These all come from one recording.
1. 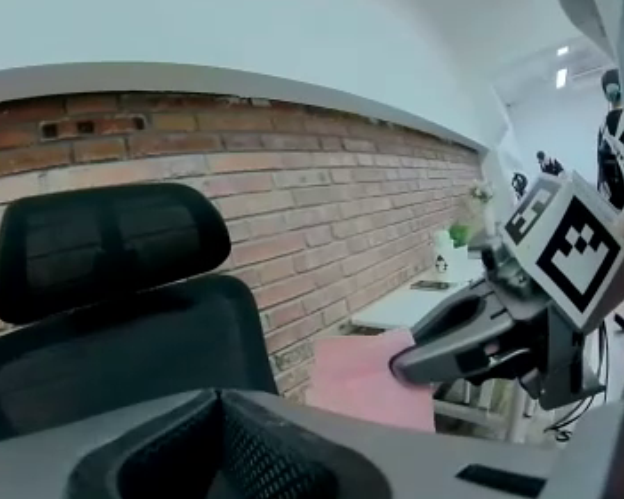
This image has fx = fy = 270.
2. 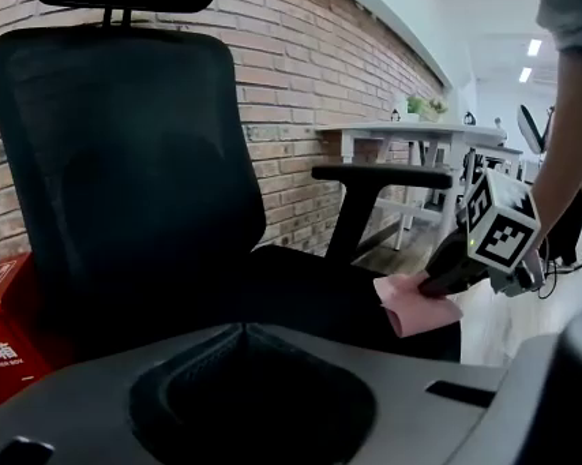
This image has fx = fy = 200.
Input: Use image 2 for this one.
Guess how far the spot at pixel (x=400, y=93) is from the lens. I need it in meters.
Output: 1.293 m from the camera.
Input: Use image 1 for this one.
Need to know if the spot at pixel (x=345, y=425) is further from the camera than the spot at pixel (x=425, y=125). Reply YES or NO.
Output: NO
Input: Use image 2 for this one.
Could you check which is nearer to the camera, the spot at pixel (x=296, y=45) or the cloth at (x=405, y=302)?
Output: The cloth at (x=405, y=302) is closer.
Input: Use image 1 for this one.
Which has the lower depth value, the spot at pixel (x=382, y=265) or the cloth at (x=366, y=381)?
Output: The cloth at (x=366, y=381), I think.
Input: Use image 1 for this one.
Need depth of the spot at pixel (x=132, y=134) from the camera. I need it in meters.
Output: Close to 0.497 m.
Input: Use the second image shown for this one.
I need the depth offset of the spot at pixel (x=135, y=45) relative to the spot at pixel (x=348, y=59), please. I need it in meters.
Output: I'd say -0.584 m.
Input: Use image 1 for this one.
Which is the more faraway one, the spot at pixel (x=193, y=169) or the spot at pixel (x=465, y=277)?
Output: Farther: the spot at pixel (x=465, y=277)
